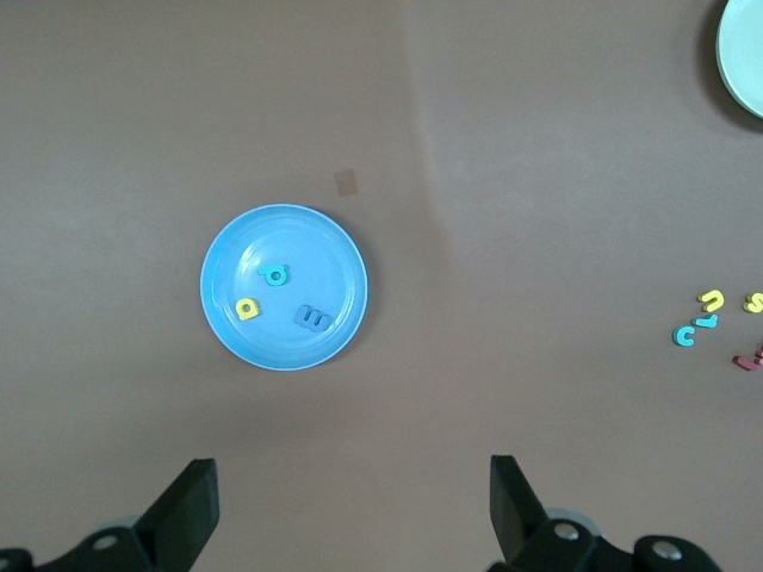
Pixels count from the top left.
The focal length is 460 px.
Which horizontal and vertical shift centers the end effector on the blue plate @ 284,279 (cm)? Left: 11.3 cm / up: 4.1 cm.
Would a 65 cm advance of the TCP along its approach vector fall short of the blue plate @ 284,279? (Y/N) N.
